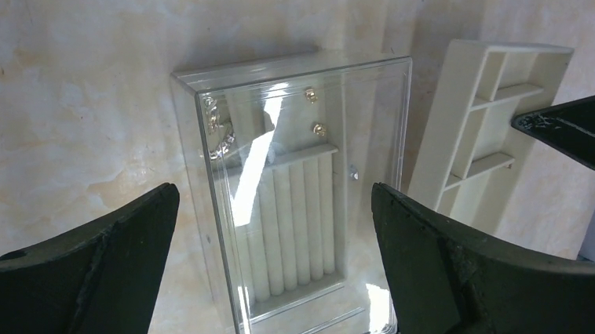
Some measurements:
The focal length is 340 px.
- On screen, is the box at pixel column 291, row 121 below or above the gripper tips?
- Above
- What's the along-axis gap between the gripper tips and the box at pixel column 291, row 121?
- 136 millimetres
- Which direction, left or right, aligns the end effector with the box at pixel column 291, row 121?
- Right
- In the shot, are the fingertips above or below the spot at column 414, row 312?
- Above
